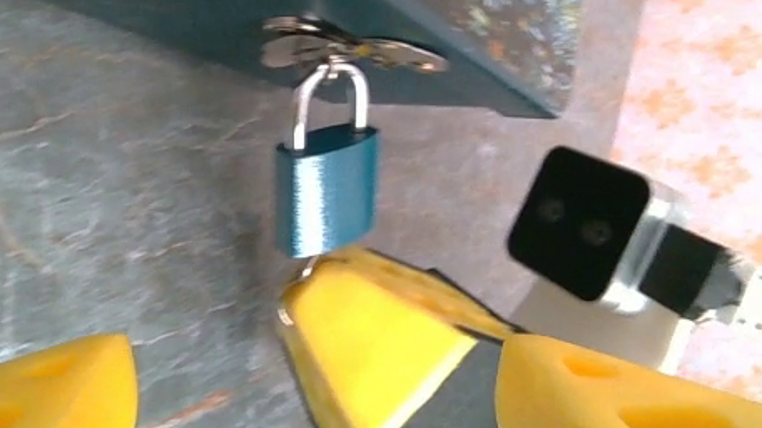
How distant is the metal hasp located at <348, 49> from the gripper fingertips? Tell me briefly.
Straight-line range from the fingertips to the metal hasp located at <348, 49>: 2.4 in.

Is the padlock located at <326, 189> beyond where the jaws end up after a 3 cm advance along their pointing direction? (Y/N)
Y.

